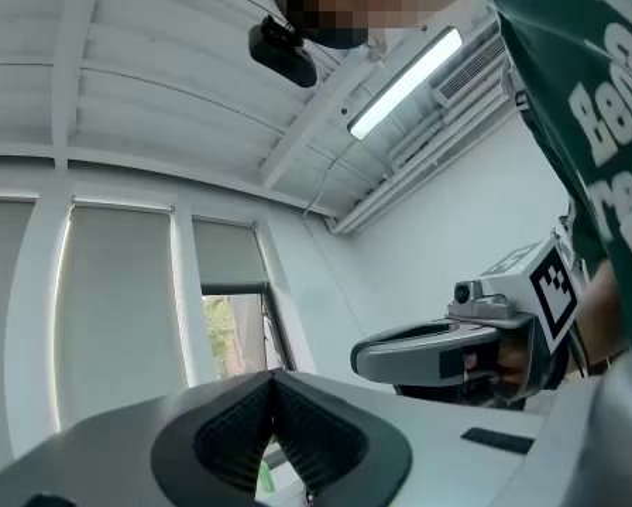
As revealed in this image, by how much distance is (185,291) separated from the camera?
1009mm

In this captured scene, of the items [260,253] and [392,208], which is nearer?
[260,253]

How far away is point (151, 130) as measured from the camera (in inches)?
40.51

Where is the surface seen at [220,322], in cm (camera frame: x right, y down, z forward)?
(-69.7, 51.6, 142.0)

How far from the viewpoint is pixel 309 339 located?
1455 millimetres

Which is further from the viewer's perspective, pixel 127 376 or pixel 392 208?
pixel 392 208

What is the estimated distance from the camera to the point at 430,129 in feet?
6.255

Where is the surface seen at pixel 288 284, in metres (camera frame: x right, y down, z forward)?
(-0.205, 0.236, 1.597)

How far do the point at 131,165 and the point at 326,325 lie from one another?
1.817 m

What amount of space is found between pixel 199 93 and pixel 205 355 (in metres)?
1.518

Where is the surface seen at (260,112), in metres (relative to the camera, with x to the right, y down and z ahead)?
(-0.345, -0.988, 1.311)

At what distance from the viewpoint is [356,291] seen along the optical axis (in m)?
2.247

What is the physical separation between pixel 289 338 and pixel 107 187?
1654 mm

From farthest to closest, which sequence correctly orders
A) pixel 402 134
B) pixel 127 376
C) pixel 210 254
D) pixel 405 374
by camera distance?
pixel 402 134
pixel 210 254
pixel 127 376
pixel 405 374

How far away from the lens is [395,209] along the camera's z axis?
8.266 feet

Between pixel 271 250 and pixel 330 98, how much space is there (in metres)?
1.218

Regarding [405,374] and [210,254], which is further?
[210,254]

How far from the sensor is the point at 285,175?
1.960 metres

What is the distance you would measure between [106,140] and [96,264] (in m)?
0.800

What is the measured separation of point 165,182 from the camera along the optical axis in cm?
125.6

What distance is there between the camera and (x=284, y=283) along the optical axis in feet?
5.335

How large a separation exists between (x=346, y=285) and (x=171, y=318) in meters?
1.624

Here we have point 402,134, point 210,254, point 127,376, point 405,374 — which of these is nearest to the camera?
point 405,374
